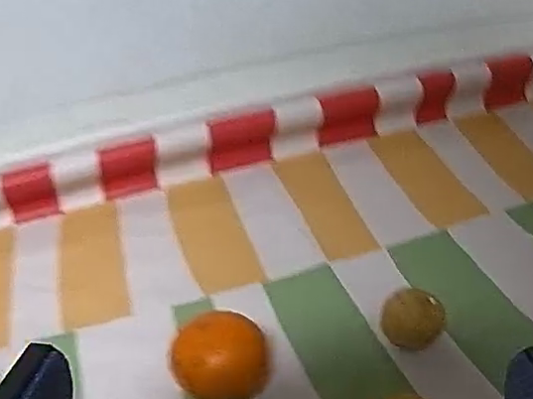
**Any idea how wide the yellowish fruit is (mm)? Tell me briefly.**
Around 29 mm across.

